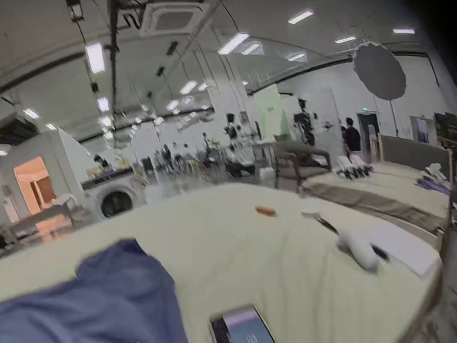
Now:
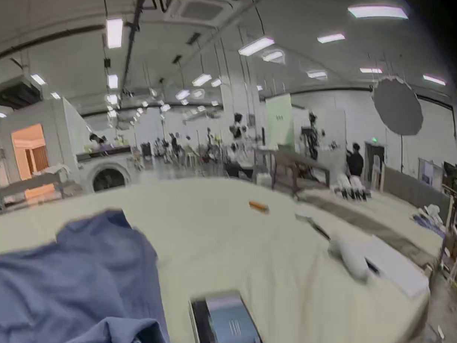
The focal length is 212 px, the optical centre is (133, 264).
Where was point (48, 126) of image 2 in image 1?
[48, 157]
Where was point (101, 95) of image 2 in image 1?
[94, 119]
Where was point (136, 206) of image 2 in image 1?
[147, 232]
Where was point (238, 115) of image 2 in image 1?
[230, 115]
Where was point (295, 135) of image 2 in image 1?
[289, 123]
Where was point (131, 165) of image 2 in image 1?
[135, 184]
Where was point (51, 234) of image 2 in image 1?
[70, 271]
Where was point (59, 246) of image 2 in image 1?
[80, 282]
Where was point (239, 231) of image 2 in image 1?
[248, 240]
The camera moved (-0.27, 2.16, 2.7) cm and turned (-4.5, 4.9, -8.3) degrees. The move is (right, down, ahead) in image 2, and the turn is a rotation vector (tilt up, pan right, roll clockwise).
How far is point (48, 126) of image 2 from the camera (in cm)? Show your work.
In image 1: (48, 157)
Lens distortion: too large to triangulate
Depth ≈ 564.6 cm
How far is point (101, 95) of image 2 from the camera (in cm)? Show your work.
In image 1: (94, 119)
Lens distortion: too large to triangulate
Depth ≈ 640.9 cm
